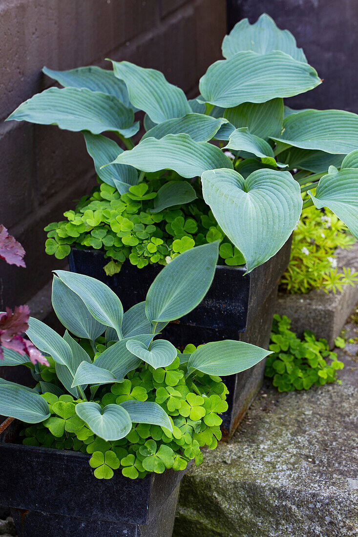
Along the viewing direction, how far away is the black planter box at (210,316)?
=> Roughly 136 centimeters.
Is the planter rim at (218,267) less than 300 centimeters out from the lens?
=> Yep
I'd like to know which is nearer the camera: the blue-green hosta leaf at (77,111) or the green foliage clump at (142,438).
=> It's the green foliage clump.
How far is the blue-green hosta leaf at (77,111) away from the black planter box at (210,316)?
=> 44 centimeters or so.
